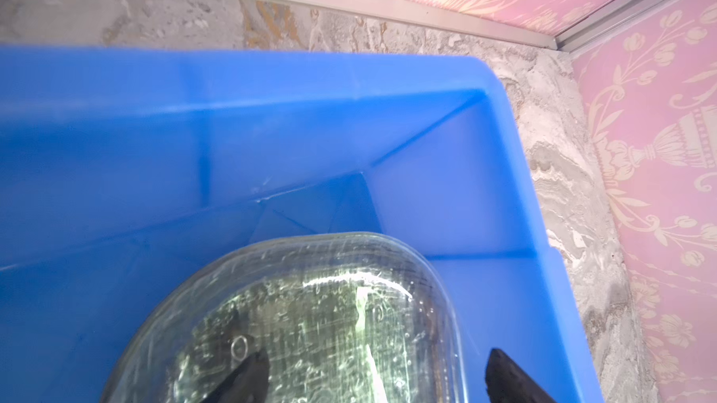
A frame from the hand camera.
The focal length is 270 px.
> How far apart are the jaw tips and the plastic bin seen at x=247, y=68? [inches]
3.6 in.
